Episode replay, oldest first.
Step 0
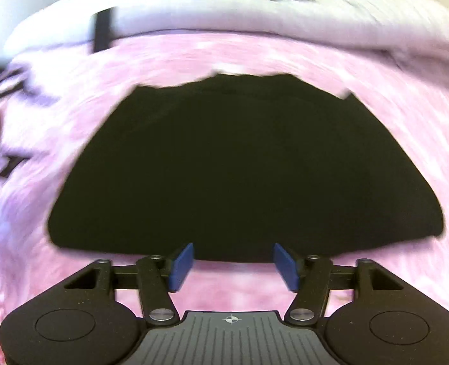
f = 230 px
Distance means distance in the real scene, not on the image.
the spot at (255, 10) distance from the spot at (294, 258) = 660 millimetres
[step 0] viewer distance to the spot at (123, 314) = 53 millimetres
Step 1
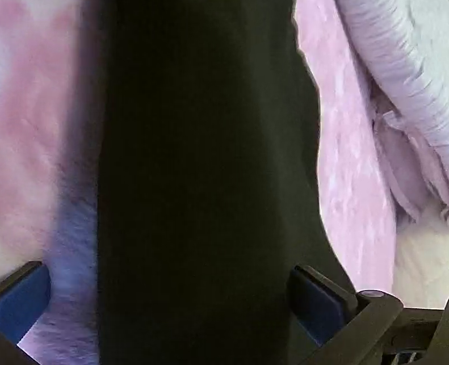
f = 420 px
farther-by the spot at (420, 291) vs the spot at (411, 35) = 337 millimetres
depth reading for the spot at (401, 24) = 644 millimetres
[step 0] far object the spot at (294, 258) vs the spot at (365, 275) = the spot at (294, 258)
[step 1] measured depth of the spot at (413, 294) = 998 millimetres
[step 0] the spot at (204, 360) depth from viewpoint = 41 millimetres
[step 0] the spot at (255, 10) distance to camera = 518 millimetres
